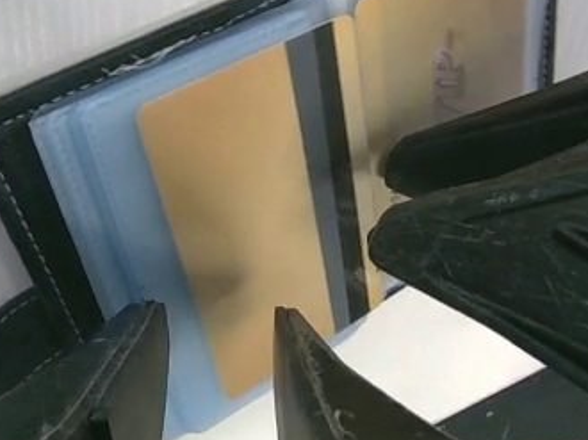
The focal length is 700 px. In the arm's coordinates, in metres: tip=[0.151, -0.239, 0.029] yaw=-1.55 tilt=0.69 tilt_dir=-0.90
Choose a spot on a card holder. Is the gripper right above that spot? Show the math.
Card holder: at (303, 13)
Where the gripper would land: (187, 287)
Gap right in the image ≈ 0.031 m
Gap up in the image ≈ 0.057 m
Image right, in the arm's axes = (cos(yaw), sin(yaw)) = (cos(-1.55), sin(-1.55)) = (0.021, -1.000)
Image up, in the arm's axes = (-sin(yaw), cos(yaw)) = (1.000, 0.021)
Move = gap right × image right + gap up × image up = 0.031 × (0.021, -1.000) + 0.057 × (1.000, 0.021) = (0.058, -0.030) m
Goal = tip + move = (0.151, -0.239) + (0.058, -0.030) = (0.209, -0.269) m
Length of the move = √(0.058² + (-0.030)²) = 0.065 m
Lined up (within 0.02 m)? 0.065 ≥ 0.02, so no
